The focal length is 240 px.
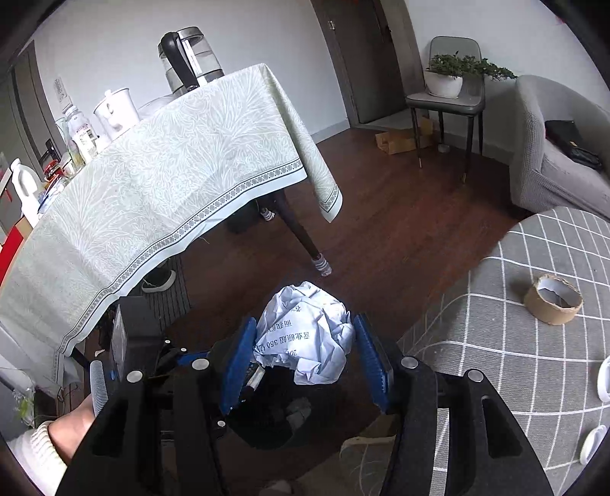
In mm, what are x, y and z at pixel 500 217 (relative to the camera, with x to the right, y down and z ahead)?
(892, -180, 778)

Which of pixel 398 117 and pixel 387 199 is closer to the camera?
pixel 387 199

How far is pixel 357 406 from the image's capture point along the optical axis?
529mm

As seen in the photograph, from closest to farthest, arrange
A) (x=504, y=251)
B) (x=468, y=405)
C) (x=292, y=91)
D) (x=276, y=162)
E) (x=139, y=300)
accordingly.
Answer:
(x=468, y=405)
(x=504, y=251)
(x=139, y=300)
(x=276, y=162)
(x=292, y=91)

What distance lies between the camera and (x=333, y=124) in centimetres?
194.1

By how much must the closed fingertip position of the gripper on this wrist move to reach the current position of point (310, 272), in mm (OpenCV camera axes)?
(23, 22, 784)

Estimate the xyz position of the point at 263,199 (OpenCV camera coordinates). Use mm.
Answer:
(-214, -299, 1184)

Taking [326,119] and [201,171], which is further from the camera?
[326,119]

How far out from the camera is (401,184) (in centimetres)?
114.3

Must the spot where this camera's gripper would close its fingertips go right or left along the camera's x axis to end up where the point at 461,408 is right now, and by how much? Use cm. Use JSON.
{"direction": "right", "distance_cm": 4.8}

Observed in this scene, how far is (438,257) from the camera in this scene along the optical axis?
77.0 cm

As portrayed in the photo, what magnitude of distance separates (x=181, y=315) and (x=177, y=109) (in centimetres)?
89.7

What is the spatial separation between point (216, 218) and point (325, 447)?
25.13 inches

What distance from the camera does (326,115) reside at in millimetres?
1857

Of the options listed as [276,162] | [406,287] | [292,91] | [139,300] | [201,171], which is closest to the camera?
[139,300]

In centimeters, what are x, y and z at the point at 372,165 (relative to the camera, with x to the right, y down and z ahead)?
(43.4, -58.8, 137.2)

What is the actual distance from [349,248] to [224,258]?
2.043ft

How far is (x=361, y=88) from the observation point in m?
1.818

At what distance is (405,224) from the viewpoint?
93.2 cm

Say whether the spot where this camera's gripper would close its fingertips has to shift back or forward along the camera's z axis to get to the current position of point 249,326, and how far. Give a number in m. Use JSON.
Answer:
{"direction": "back", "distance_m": 0.026}

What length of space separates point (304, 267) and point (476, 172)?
1.156 metres

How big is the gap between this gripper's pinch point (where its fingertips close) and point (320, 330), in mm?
25

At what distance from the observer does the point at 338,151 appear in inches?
65.57

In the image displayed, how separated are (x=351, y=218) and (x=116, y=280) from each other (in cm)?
95.0

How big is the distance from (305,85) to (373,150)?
0.835m

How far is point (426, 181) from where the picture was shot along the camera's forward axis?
3.622 feet
